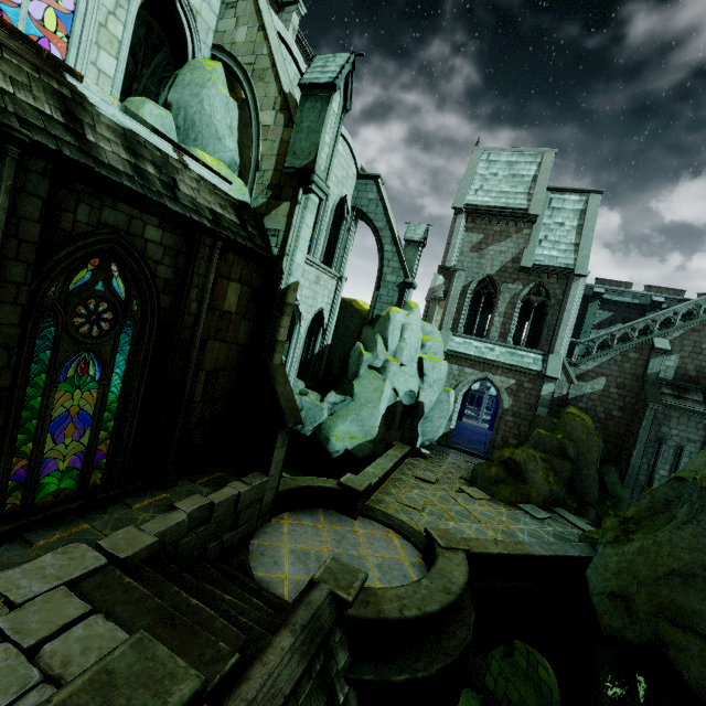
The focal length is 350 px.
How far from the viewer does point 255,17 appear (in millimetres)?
10305

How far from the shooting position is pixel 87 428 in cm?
809

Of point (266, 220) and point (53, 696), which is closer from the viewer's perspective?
point (53, 696)

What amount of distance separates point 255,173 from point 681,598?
1507 cm

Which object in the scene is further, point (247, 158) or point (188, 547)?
point (247, 158)

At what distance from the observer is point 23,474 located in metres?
8.27

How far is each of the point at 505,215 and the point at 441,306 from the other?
23.9 meters

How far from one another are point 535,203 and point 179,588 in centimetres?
2596

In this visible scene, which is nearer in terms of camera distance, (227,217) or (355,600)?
(355,600)

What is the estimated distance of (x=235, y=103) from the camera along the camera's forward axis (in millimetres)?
10414

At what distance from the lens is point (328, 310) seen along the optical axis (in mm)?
21875

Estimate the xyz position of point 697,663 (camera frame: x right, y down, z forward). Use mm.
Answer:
(7149, 6440, 7320)

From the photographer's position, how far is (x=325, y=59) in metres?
9.57

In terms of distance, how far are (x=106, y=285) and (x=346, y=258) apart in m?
17.0

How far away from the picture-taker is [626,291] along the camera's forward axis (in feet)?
76.6

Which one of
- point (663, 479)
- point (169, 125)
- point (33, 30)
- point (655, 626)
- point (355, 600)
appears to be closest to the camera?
point (355, 600)

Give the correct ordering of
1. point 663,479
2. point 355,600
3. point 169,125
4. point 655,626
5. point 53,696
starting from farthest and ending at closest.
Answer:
point 663,479, point 169,125, point 655,626, point 355,600, point 53,696

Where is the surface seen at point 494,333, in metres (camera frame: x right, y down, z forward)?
(9.46, -1.29, 23.56)

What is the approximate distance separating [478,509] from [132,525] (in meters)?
12.6

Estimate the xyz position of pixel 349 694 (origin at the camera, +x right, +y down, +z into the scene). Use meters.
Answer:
(-0.07, 5.83, 6.03)

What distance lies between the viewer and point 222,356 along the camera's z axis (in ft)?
29.5

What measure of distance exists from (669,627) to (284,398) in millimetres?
10391

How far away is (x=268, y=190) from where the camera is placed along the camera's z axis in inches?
389
